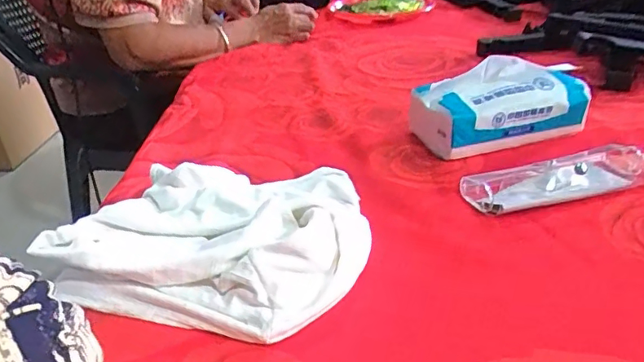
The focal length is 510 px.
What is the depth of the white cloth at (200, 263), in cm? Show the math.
Endpoints: (26, 249), (367, 260)
Physical size ≈ 26.9 cm
Apparent size = √((367 − 26)² + (260 − 249)²) = 341 px
Depth = focal length × physical size / apparent size = 510 × 26.9 / 341 = 40.2 cm
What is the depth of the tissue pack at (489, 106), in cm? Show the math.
Endpoints: (409, 124), (588, 85)
Physical size ≈ 19.3 cm
Apparent size = √((588 − 409)² + (124 − 85)²) = 183 px
Depth = focal length × physical size / apparent size = 510 × 19.3 / 183 = 53.8 cm
